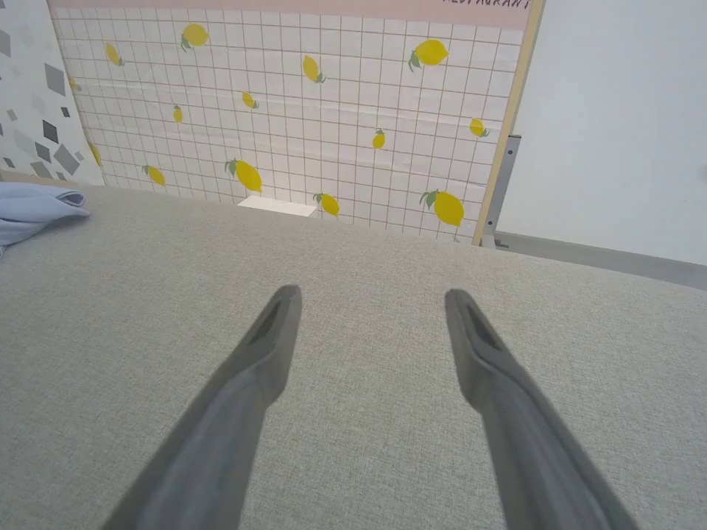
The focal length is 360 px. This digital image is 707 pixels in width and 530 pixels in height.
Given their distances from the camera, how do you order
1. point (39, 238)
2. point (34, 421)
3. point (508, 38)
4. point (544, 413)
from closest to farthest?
point (544, 413)
point (34, 421)
point (39, 238)
point (508, 38)

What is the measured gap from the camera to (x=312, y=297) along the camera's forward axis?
0.357m

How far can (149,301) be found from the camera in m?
0.341

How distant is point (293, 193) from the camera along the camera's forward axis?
1077mm

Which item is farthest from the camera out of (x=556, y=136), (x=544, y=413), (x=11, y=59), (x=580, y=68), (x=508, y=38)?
(x=11, y=59)

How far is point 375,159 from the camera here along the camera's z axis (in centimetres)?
95.2

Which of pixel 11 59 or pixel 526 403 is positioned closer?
pixel 526 403

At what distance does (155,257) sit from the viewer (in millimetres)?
403

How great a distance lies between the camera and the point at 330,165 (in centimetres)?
99.6

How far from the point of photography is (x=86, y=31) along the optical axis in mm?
981

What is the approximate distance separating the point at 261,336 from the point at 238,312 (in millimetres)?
258

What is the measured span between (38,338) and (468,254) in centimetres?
44.6

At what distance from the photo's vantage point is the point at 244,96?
0.960 metres

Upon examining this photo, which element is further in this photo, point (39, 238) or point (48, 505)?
point (39, 238)

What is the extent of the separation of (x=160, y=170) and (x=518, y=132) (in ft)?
3.588

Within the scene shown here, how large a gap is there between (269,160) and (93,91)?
0.588 m

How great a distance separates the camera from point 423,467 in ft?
0.747

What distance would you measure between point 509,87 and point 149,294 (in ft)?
2.660

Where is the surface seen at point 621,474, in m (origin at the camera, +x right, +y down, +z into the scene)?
(0.173, 0.136, 0.225)

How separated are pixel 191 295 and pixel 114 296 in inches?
2.88

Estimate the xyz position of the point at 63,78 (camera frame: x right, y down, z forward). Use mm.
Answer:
(-878, -567, 1078)

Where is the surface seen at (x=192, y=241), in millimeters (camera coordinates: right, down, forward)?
(-192, -27, 436)

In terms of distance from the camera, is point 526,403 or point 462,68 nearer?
point 526,403
